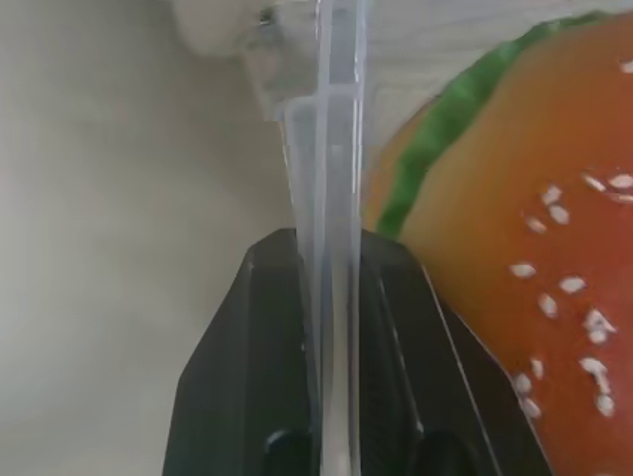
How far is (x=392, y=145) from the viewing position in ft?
0.353

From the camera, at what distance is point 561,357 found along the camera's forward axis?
77 millimetres

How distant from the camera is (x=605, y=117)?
0.271 feet

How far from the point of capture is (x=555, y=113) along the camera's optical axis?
0.085 meters

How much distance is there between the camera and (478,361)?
7.0 centimetres

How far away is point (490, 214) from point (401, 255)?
0.013m

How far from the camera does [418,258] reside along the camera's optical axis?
0.286 feet

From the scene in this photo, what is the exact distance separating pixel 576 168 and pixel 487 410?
3.6 cm

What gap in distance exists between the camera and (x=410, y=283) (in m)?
0.079

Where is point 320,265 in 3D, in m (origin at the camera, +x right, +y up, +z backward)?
(0.001, -0.004, -0.085)

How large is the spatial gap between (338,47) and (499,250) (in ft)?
0.133

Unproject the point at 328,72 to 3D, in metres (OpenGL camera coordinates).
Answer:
(0.002, 0.027, -0.093)

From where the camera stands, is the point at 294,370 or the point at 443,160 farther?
the point at 443,160

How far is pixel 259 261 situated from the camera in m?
0.080

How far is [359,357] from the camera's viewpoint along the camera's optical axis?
0.261ft

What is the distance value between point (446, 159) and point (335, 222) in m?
0.020

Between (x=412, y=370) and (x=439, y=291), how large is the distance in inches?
0.79

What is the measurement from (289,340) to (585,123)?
51mm

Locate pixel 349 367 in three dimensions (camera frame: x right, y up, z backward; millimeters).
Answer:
(5, -18, -85)
